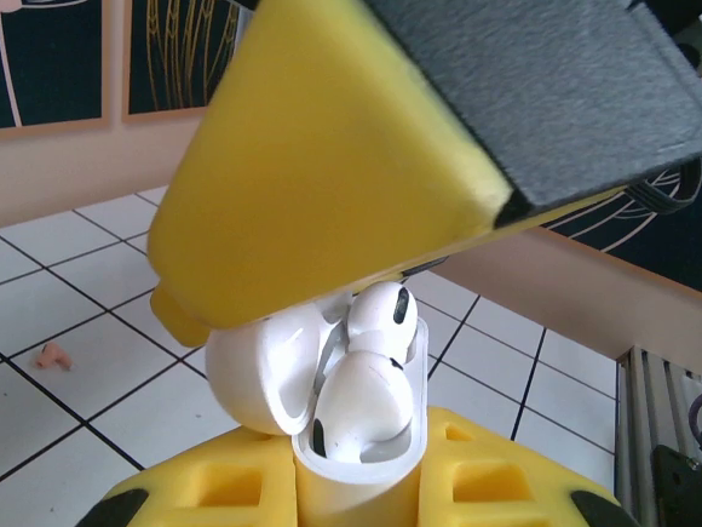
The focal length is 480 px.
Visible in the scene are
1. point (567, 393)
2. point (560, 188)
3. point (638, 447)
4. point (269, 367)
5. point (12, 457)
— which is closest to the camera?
point (560, 188)

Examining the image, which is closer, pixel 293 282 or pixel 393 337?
pixel 293 282

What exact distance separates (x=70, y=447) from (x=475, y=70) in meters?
0.402

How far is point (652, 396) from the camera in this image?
59.8cm

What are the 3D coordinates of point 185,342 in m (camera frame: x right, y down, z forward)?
(-0.037, 0.018, 0.106)

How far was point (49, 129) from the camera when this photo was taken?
1.850 feet

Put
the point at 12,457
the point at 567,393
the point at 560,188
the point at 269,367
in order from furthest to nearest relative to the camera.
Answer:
1. the point at 567,393
2. the point at 12,457
3. the point at 269,367
4. the point at 560,188

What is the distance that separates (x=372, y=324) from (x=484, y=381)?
0.494 metres

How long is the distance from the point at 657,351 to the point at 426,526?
76.8 cm

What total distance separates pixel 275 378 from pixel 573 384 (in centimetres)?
59.3

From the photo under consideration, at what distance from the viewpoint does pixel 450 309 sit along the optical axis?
0.652 metres

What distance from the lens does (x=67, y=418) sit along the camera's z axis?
1.198ft

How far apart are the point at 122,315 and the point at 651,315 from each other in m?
0.683

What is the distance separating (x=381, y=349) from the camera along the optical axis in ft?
0.255

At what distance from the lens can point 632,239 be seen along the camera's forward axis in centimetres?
65.5

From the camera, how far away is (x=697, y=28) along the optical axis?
0.274 feet

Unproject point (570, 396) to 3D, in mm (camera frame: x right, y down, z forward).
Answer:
(254, 154, 556)

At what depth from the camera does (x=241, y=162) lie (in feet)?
0.166

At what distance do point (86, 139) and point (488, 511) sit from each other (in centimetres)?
69.2

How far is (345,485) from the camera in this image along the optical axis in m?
0.067

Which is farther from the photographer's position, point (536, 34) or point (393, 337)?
point (393, 337)

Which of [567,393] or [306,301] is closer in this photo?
[306,301]

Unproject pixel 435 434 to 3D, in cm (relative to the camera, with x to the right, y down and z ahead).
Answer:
(1.4, 2.8, 7.7)
